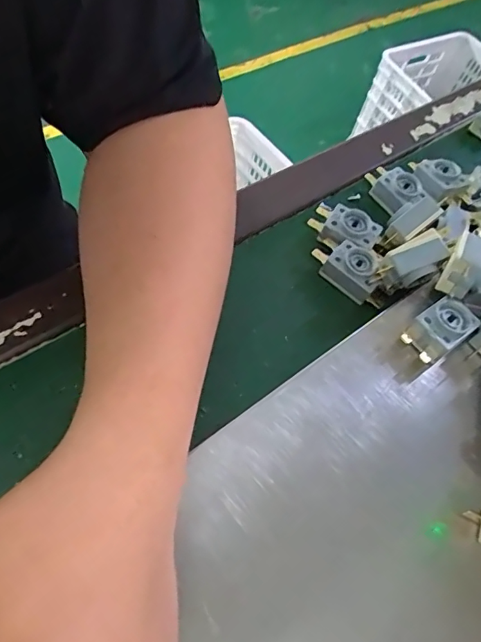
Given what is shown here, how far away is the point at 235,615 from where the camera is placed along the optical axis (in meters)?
0.207

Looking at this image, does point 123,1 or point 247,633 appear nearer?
point 247,633

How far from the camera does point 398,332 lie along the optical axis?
0.291 metres

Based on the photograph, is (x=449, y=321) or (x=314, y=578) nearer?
(x=314, y=578)

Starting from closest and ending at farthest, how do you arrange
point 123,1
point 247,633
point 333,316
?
1. point 247,633
2. point 123,1
3. point 333,316

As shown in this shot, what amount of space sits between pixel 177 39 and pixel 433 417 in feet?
0.803

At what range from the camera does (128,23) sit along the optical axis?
236 millimetres

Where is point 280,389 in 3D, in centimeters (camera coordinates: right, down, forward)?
(2.1, 3.7, 26.5)

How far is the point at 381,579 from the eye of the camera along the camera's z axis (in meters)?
0.217

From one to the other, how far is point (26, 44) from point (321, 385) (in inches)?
8.93

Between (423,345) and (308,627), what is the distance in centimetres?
15.5

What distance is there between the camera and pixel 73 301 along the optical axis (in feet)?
0.949

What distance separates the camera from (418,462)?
0.841 feet

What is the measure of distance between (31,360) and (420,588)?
226 millimetres

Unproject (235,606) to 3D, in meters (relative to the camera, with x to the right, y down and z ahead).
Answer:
(-0.002, 0.121, 0.208)

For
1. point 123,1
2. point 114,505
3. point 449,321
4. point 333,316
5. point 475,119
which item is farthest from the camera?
point 475,119

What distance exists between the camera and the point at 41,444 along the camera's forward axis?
0.250 metres

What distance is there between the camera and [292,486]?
23.8 centimetres

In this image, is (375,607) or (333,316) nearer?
(375,607)

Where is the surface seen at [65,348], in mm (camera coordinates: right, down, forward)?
(-99, 15, 277)

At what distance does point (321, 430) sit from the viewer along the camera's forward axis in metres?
0.257

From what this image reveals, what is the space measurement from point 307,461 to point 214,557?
0.209 ft

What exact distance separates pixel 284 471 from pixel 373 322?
0.349ft
